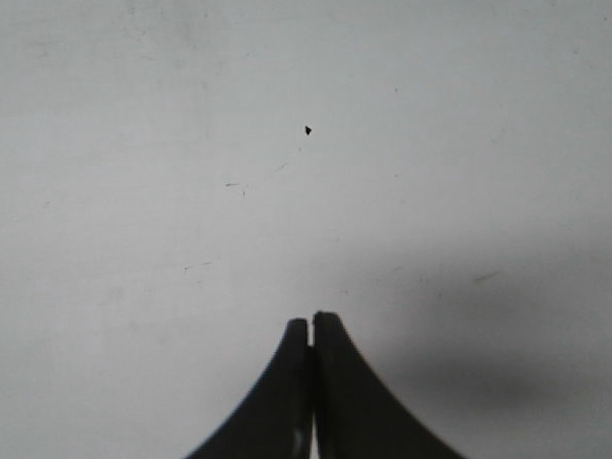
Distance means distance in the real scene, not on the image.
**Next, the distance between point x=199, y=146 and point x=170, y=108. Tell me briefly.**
The 3D distance between point x=199, y=146 and point x=170, y=108 comes to 1.2 in.

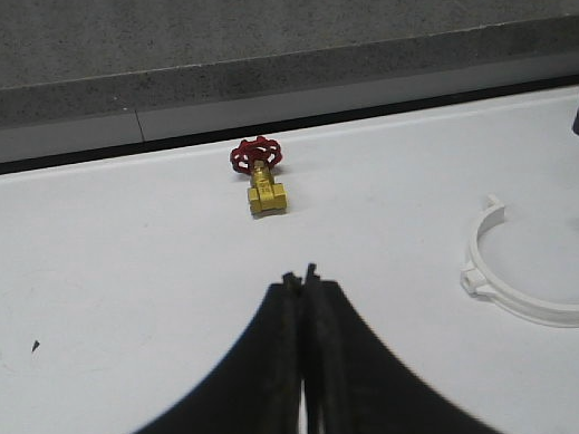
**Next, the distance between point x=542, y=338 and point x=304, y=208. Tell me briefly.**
The 3D distance between point x=542, y=338 and point x=304, y=208 comes to 9.1 in.

